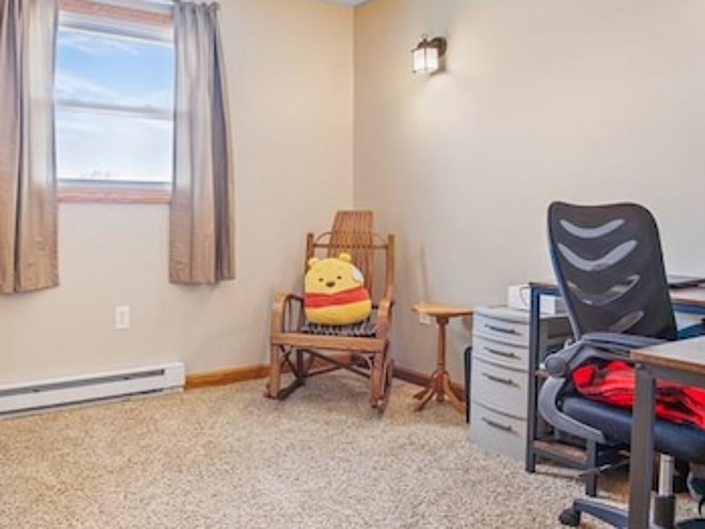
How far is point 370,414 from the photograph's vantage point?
3355 mm

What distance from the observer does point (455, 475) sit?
8.77 feet

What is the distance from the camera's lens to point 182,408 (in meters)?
3.31

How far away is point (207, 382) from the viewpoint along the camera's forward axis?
12.3ft

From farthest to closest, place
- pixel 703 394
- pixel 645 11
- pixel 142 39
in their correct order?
pixel 142 39 → pixel 645 11 → pixel 703 394

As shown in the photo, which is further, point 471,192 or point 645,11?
point 471,192

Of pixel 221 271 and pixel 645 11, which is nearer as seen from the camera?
pixel 645 11

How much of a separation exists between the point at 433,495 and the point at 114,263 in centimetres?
202

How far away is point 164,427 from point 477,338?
152 centimetres

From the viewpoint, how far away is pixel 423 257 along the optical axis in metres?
3.91

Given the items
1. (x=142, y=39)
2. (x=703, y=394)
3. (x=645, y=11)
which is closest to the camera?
(x=703, y=394)

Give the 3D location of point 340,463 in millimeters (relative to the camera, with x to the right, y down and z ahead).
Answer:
(-67, 806, 2718)

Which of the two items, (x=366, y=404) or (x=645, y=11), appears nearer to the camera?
(x=645, y=11)

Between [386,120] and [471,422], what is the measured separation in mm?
1929

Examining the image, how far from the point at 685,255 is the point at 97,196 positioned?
2.76 meters

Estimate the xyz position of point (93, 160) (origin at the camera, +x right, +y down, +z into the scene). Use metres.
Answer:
(-1.42, -0.57, 3.30)

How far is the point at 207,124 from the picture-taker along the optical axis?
11.6 feet

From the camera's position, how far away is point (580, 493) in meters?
2.59

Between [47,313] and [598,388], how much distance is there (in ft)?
8.44

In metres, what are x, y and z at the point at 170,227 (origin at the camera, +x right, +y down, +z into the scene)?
(-1.05, -0.21, 3.56)

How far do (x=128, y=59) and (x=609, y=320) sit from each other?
2.74 meters

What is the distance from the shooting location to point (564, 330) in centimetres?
292

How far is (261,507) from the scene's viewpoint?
7.49 feet
